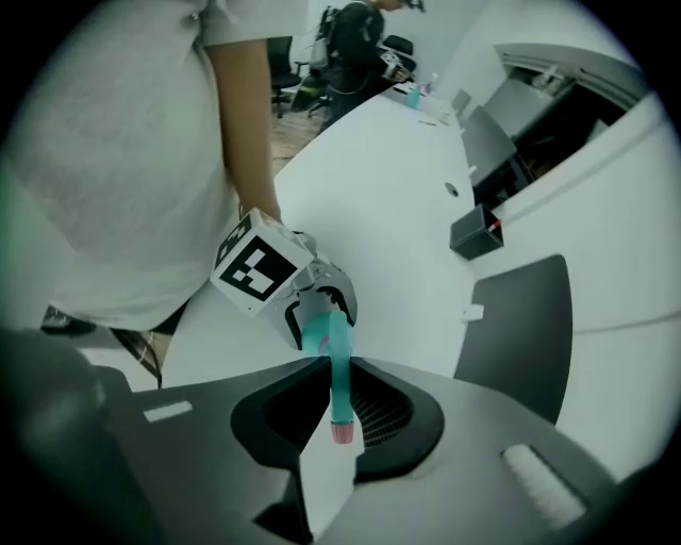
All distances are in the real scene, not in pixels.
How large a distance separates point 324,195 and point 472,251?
41.0cm

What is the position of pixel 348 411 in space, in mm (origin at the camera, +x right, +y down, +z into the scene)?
(5, 97, 93)

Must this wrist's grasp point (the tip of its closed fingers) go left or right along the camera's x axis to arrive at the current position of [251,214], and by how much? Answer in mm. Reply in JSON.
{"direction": "left", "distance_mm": 75}

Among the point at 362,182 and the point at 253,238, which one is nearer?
the point at 253,238

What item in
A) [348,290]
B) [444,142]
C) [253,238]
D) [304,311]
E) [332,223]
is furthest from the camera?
[444,142]

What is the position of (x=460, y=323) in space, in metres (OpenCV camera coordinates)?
(0.301, 0.124, 0.340)

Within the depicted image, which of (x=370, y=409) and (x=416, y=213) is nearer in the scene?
(x=370, y=409)

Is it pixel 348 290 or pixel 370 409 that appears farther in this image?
pixel 348 290

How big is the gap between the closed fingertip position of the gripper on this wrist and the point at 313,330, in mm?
121

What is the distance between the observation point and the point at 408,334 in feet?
1.012

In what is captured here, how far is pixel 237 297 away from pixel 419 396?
0.151 metres

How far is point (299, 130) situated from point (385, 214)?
71.46 inches

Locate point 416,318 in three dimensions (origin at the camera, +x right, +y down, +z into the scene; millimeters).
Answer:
(163, 97, 320)

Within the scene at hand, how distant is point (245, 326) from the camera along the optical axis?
0.250 m

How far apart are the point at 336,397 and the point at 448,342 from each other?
1.158ft

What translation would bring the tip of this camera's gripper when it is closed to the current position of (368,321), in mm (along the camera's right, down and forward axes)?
(61, 40, 192)

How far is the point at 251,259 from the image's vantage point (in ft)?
0.395

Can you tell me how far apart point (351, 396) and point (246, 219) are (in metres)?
0.168

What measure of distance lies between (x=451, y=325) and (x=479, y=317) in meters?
0.068

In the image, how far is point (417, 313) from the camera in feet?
1.060

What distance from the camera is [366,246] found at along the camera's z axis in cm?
33.5

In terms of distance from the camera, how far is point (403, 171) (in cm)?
42.8

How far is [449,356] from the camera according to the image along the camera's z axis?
0.315 metres

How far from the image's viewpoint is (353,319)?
0.775 ft

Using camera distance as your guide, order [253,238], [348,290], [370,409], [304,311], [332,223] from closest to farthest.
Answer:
[370,409]
[253,238]
[348,290]
[304,311]
[332,223]

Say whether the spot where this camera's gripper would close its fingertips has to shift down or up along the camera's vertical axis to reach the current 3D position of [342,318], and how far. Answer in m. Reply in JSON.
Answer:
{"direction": "up", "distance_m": 0.022}

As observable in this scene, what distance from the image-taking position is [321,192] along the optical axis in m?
0.347
